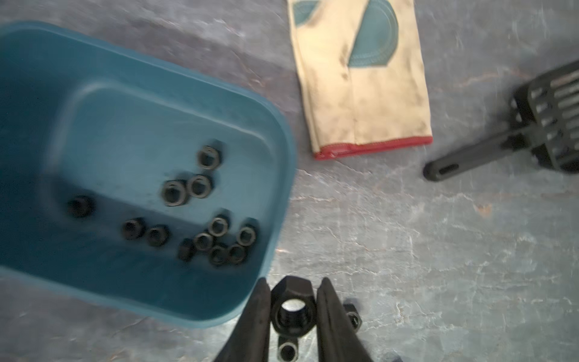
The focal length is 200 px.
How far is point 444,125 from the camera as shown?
0.22m

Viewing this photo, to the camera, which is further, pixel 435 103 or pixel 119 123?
pixel 435 103

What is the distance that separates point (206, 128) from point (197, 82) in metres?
0.06

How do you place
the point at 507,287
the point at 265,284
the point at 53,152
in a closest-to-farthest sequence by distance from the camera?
the point at 265,284 < the point at 53,152 < the point at 507,287

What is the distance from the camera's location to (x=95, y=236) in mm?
195

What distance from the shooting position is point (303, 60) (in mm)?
205

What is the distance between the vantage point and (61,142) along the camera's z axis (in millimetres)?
196

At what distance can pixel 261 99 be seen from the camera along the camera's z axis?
0.500 ft

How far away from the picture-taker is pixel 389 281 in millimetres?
214

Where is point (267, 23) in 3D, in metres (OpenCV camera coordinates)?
(-0.024, -0.152, 0.215)

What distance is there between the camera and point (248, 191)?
0.676 feet

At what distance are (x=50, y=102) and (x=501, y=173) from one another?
1.497ft

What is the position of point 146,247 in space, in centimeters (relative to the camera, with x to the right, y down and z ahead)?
(-14.1, 6.5, 19.9)

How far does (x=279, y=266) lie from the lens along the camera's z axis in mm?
209

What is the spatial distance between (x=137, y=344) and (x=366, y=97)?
1.058 feet

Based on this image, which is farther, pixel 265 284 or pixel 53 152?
pixel 53 152

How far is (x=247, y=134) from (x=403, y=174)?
17.0 cm

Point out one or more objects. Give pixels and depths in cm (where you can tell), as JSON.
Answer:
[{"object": "held nut", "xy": [292, 306]}, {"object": "glove", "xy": [360, 93], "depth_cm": 20.0}]
